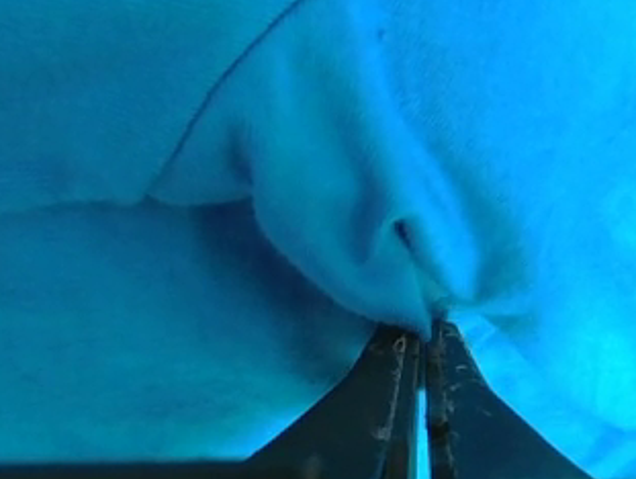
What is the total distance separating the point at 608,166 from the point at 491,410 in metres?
0.070

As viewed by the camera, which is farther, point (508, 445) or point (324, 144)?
point (324, 144)

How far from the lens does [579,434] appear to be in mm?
198

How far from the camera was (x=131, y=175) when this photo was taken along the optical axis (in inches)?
3.71

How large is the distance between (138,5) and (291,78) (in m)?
0.022

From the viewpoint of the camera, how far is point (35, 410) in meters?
0.112

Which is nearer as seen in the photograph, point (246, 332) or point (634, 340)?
point (246, 332)

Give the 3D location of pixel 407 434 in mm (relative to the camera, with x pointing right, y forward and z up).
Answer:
(11, 94, -23)

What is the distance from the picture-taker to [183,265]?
0.110 meters

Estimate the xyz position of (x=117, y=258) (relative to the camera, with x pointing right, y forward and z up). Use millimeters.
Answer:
(-25, 104, -2)

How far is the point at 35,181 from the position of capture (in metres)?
0.090

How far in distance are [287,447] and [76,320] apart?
35mm

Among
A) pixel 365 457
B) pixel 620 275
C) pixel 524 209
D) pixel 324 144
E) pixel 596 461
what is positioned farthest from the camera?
pixel 596 461

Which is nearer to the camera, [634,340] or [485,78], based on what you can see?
[485,78]

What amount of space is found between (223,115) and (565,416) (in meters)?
0.126

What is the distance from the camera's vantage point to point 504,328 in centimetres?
15.5

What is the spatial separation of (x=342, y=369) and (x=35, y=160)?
6.7cm

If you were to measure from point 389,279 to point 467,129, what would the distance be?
0.026 m

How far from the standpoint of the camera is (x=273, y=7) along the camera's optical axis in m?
0.093

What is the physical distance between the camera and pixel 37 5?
3.16 inches

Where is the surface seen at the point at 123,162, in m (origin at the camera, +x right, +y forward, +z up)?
(-0.021, 0.092, 0.009)

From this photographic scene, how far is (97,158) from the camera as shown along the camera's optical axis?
0.091 metres

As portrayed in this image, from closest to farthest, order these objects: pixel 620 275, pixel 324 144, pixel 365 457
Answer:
1. pixel 365 457
2. pixel 324 144
3. pixel 620 275
